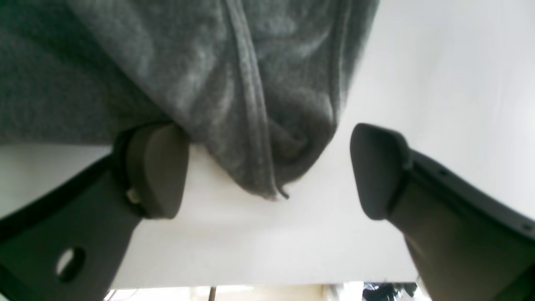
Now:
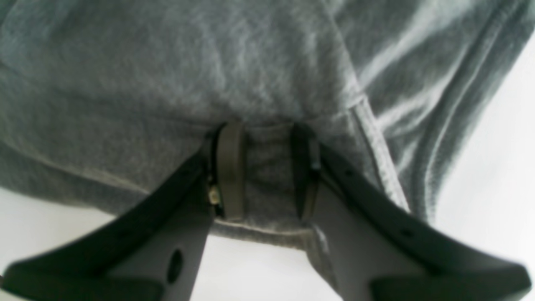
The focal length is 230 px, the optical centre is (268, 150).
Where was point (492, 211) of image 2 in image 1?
[378, 93]
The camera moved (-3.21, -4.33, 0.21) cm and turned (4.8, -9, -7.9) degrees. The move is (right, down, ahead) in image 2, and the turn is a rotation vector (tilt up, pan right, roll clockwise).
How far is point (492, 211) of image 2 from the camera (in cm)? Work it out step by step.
Match in image 1: (378, 93)
Lens distortion: small
Without the rotation = (378, 93) rotated by (-4.8, 9, 7.9) degrees = (430, 128)
Disparity in y = 128 - 211 = -83 px
Pixels from centre = 128 - 150 = -22 px
Depth = (focal length * move down - pixels from centre * move ahead) / disparity = (230 * (-4.33) - (-22) * 0.21) / (-83) = (-995.9 - (-4.62)) / (-83) = -991.28 / (-83) = 11.9 cm
